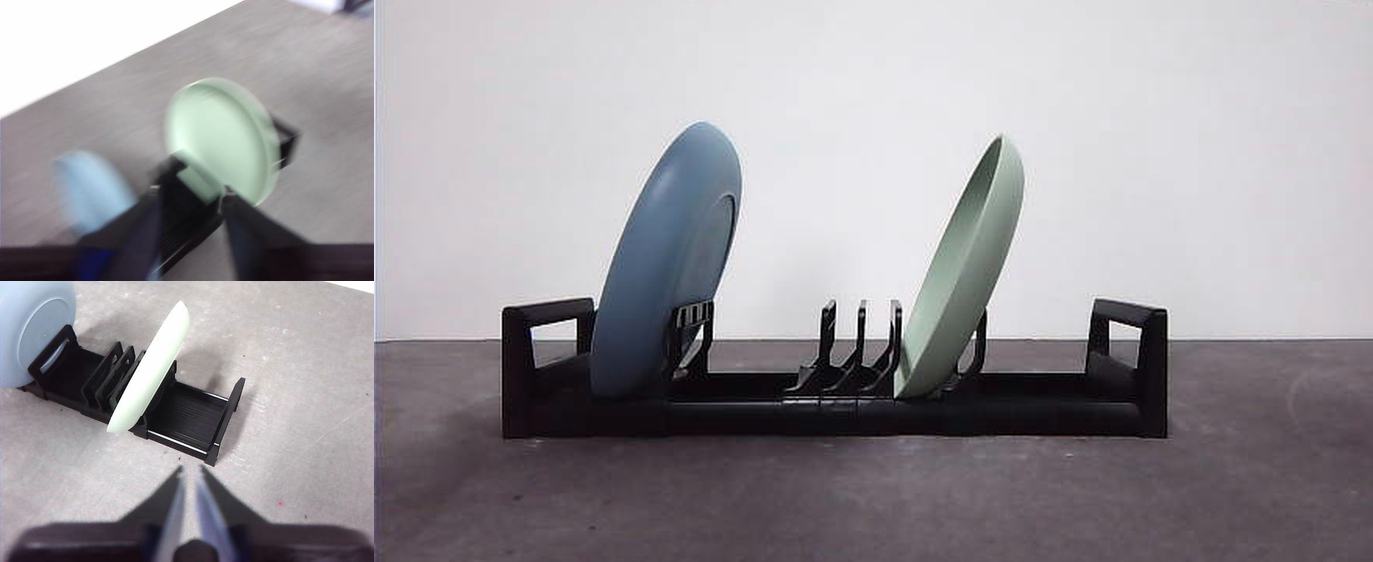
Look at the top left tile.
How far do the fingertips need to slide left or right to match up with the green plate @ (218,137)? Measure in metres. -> That's 0.042 m right.
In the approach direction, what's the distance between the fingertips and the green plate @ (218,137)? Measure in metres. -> 0.271 m in the pointing direction.
